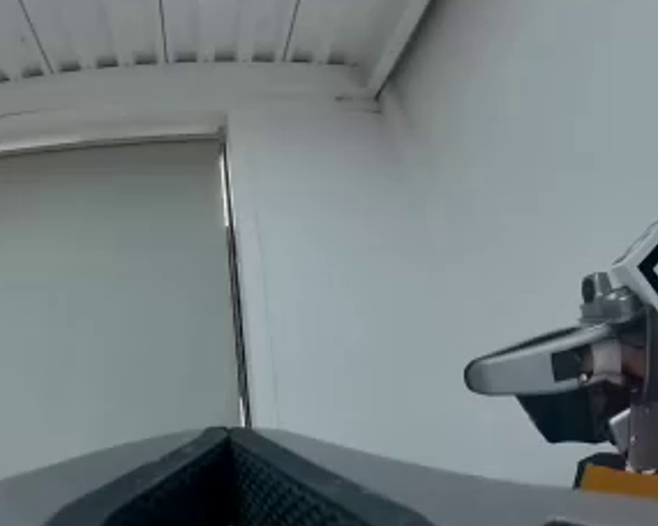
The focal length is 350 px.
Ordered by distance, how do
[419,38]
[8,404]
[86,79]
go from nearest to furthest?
[8,404] < [86,79] < [419,38]

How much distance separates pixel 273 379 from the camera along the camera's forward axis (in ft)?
4.956

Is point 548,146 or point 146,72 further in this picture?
point 146,72

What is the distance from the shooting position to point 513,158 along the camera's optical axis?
58.89 inches

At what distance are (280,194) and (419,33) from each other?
129.7 cm

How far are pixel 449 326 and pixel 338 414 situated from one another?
0.743m

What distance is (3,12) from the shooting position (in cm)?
104.0

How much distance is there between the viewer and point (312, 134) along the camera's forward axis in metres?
2.034

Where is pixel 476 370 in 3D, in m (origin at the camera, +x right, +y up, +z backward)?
(0.119, -0.083, -0.275)

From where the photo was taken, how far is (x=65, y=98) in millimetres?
1545

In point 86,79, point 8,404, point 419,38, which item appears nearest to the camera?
point 8,404

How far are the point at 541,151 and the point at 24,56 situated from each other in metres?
2.658

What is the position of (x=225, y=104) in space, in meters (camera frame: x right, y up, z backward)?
(-0.579, 0.950, -1.899)

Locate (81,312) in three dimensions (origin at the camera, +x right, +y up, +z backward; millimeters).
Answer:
(-1245, -264, -1477)

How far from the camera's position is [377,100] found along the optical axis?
7.553 ft

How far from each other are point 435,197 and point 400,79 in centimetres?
81.4

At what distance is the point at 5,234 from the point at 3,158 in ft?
1.855

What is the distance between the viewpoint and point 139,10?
139.4cm

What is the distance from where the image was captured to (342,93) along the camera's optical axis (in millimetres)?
2156

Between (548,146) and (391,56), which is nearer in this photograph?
(548,146)

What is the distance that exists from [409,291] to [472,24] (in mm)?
1399

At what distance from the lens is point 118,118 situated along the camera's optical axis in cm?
169.3

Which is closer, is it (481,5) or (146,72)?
(481,5)
